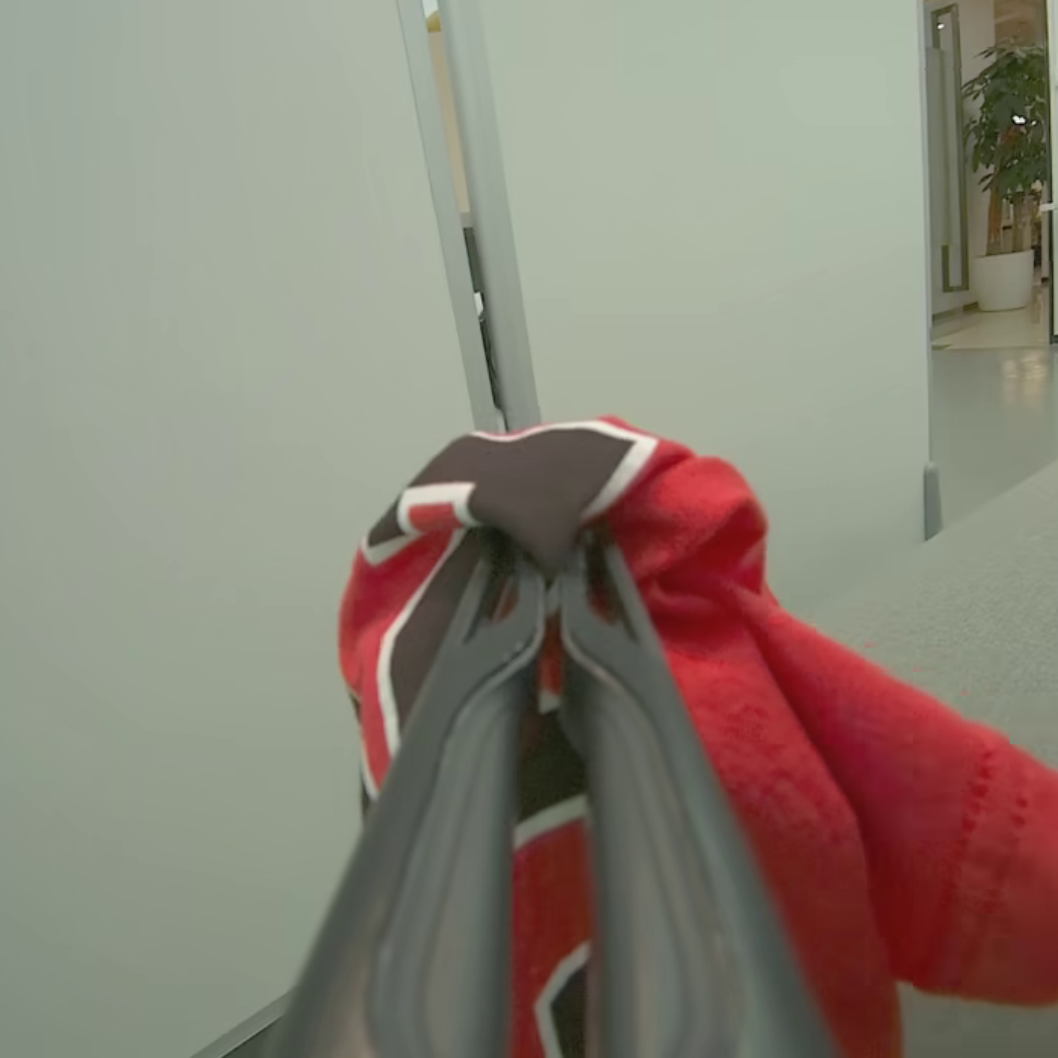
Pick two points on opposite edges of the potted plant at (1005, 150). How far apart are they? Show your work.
Actual size ~ 139.3 cm
Opposite edges: (1004, 44), (1008, 308)
Size in pixels = sqrt((1008 - 1004)**2 + (308 - 44)**2) = 264 px
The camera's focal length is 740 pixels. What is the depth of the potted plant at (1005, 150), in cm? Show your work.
Distance = focal length * actual size / size in pixels = 740 * 139.3 / 264 = 390.5 cm
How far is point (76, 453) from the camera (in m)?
0.534
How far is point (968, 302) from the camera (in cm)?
432.9
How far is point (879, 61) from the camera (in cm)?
115.3
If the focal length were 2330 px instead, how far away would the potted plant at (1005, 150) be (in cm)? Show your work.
Distance = focal length * actual size / size in pixels = 2330 * 139.3 / 264 = 1229.4 cm
